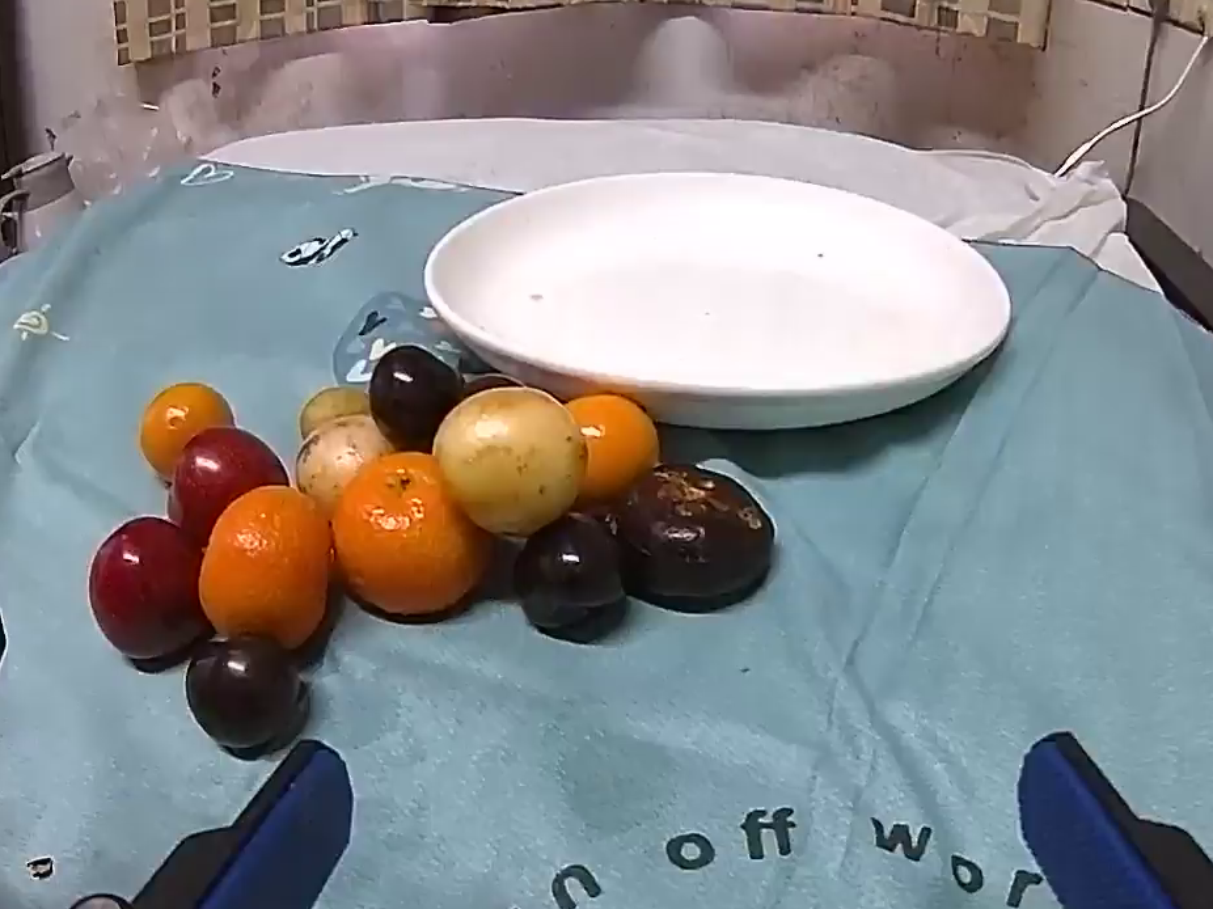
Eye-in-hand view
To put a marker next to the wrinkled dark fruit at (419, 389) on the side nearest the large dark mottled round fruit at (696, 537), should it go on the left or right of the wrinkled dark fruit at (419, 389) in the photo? right
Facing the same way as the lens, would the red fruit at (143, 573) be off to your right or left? left
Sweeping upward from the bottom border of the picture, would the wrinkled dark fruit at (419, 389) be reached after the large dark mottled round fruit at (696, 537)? yes
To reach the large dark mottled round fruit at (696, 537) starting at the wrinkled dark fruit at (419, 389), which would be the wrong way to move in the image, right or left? left
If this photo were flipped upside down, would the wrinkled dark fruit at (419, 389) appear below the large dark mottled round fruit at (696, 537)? yes
